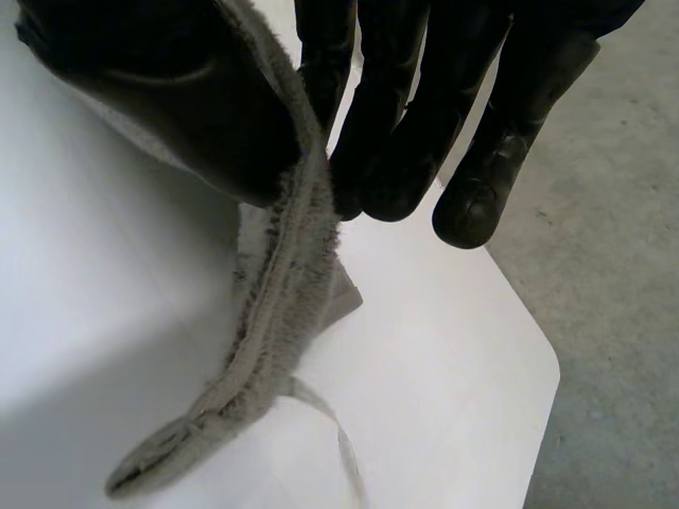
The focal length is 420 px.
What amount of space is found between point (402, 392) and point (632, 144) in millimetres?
458

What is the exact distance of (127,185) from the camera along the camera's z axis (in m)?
0.35

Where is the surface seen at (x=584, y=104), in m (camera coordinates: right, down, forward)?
(0.347, -0.205, 0.579)

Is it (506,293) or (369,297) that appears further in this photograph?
(506,293)

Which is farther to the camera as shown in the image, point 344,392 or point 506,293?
point 506,293

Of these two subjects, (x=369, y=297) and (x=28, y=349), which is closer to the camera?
(x=28, y=349)

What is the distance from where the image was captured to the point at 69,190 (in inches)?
12.58

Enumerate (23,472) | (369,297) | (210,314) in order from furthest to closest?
(369,297), (210,314), (23,472)

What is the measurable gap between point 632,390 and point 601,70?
0.49 m

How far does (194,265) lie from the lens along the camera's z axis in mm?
352

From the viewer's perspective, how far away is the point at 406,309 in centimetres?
53.0

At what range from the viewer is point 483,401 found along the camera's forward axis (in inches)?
20.87

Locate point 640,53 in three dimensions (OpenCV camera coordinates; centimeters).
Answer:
(38.8, -25.2, 52.8)

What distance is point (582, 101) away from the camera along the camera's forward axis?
0.58 meters

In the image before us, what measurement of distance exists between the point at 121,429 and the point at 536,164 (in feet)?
2.06

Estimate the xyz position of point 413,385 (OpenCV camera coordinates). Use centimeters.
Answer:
(8.7, 15.1, 46.9)

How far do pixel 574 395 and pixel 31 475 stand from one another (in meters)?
0.76

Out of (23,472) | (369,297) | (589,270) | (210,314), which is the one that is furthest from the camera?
(589,270)

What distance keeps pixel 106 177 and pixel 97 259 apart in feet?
0.24

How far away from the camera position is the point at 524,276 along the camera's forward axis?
700 mm

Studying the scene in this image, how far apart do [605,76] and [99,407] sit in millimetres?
680

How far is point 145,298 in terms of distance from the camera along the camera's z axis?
1.047ft

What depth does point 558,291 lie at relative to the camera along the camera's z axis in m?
0.68
